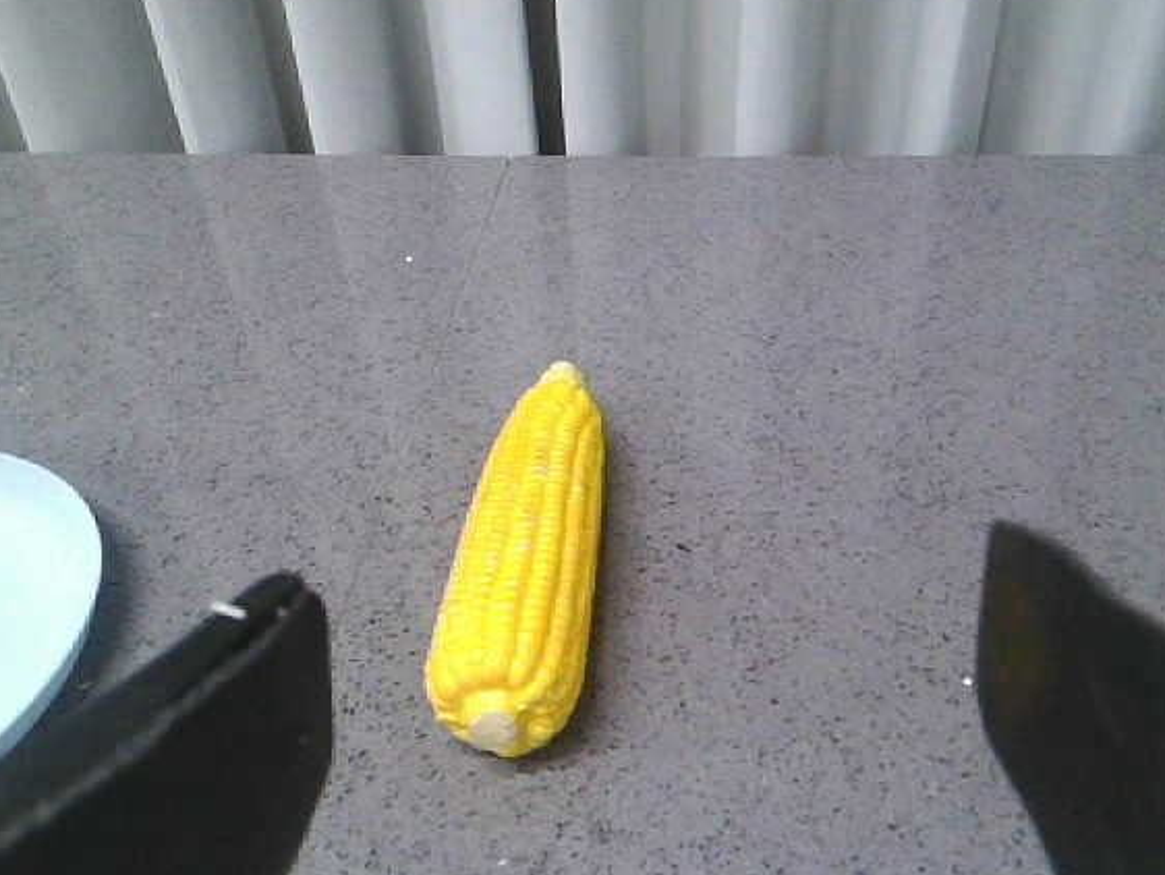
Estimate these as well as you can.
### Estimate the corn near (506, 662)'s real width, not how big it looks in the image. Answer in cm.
I'd put it at 5cm.

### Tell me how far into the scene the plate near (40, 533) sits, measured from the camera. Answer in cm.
Approximately 39cm.

